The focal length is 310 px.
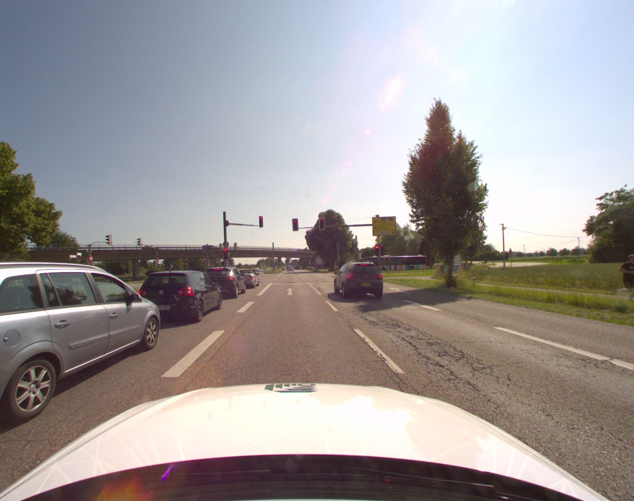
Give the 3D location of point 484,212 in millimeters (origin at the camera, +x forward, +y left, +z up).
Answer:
(21223, -10526, 2338)

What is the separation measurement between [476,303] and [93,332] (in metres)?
12.5

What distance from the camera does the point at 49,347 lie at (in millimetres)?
3043

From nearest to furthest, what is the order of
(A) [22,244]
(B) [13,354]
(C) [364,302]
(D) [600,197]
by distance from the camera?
(B) [13,354]
(C) [364,302]
(A) [22,244]
(D) [600,197]

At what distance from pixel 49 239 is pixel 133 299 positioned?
27.4 metres

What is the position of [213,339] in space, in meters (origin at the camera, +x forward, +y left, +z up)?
(6.19, 2.15, -1.83)

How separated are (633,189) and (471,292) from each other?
227ft

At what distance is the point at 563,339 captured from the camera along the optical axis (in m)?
6.52

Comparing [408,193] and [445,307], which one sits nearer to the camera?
[445,307]

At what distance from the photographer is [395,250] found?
7158 cm

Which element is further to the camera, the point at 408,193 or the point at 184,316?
the point at 408,193

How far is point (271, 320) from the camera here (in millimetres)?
8586

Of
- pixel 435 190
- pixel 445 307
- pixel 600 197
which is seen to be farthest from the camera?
pixel 600 197

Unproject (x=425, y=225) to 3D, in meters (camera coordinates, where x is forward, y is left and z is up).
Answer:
(21.69, -7.11, 1.57)

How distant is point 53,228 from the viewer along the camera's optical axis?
80.3 ft

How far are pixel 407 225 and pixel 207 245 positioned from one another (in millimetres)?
43534

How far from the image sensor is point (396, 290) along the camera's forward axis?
737 inches

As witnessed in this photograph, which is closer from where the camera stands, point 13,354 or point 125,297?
point 13,354

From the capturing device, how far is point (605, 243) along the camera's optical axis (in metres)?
43.8

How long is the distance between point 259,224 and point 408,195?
51.5 feet

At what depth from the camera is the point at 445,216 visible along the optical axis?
2122cm

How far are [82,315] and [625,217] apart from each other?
5933cm

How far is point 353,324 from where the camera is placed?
26.2 ft
